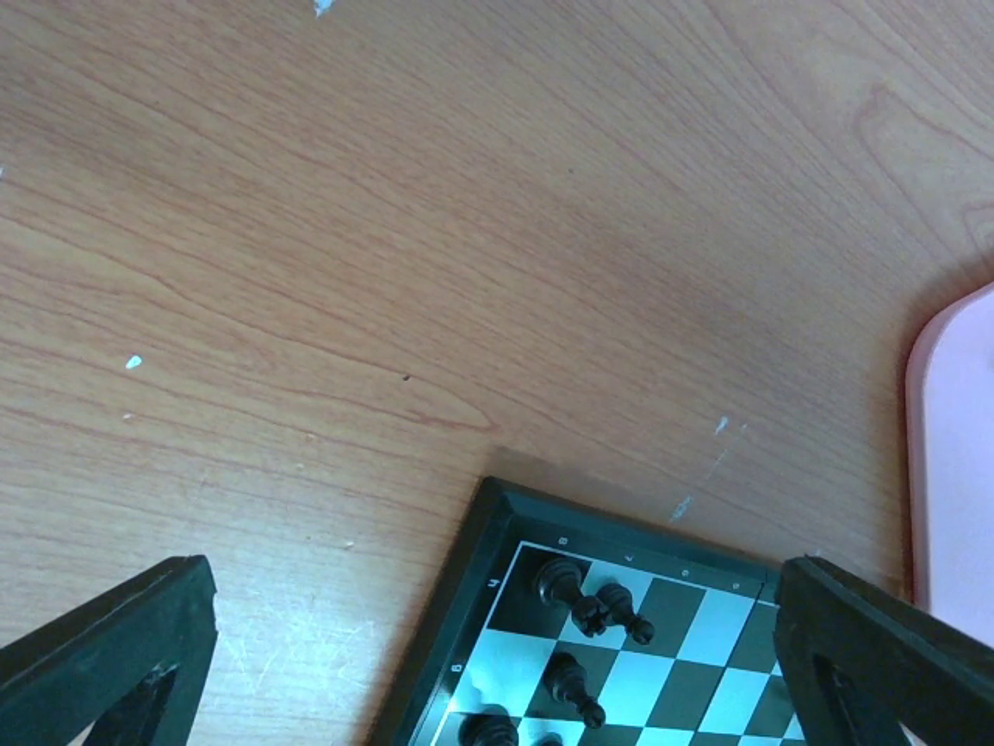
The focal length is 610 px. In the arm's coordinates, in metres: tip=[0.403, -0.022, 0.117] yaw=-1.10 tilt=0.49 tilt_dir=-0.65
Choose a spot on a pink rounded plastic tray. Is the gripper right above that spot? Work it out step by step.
Pink rounded plastic tray: at (951, 366)
Going straight down, the gripper lands at: (350, 421)
Error right in the picture ≈ 0.302 m
Error up in the picture ≈ -0.010 m (as if seen from straight overhead; perspective puts the point's pixel above the landing spot)
Picture right, in the arm's axes = (cos(yaw), sin(yaw)) = (cos(-1.10), sin(-1.10)) = (0.454, -0.891)
Picture up, in the arm's axes = (-sin(yaw), cos(yaw)) = (0.891, 0.454)
Move = error right · picture right + error up · picture up = 0.302 · (0.454, -0.891) + (-0.010) · (0.891, 0.454) = (0.128, -0.274) m
New position = tip + move = (0.403, -0.022) + (0.128, -0.274) = (0.531, -0.296) m
Length of the move = √(0.128² + (-0.274)²) = 0.302 m
Lined up (within 0.02 m)? 0.302 ≥ 0.02, so no
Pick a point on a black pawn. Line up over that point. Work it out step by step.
Black pawn: at (623, 613)
Going straight down, the gripper lands at: (350, 421)
Error right in the picture ≈ 0.088 m
Error up in the picture ≈ -0.076 m
Picture right, in the arm's axes = (cos(yaw), sin(yaw)) = (cos(-1.10), sin(-1.10)) = (0.454, -0.891)
Picture up, in the arm's axes = (-sin(yaw), cos(yaw)) = (0.891, 0.454)
Move = error right · picture right + error up · picture up = 0.088 · (0.454, -0.891) + (-0.076) · (0.891, 0.454) = (-0.028, -0.113) m
New position = tip + move = (0.403, -0.022) + (-0.028, -0.113) = (0.375, -0.135) m
Length of the move = √((-0.028)² + (-0.113)²) = 0.116 m
Already lined up (within 0.02 m)? 0.116 ≥ 0.02, so no
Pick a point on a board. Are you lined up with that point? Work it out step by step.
Board: at (705, 684)
Going straight down, the gripper lands at: (350, 421)
Error right in the picture ≈ 0.142 m
Error up in the picture ≈ -0.134 m
Picture right, in the arm's axes = (cos(yaw), sin(yaw)) = (cos(-1.10), sin(-1.10)) = (0.454, -0.891)
Picture up, in the arm's axes = (-sin(yaw), cos(yaw)) = (0.891, 0.454)
Move = error right · picture right + error up · picture up = 0.142 · (0.454, -0.891) + (-0.134) · (0.891, 0.454) = (-0.055, -0.187) m
New position = tip + move = (0.403, -0.022) + (-0.055, -0.187) = (0.348, -0.209) m
Length of the move = √((-0.055)² + (-0.187)²) = 0.195 m
Lined up (within 0.02 m)? 0.195 ≥ 0.02, so no
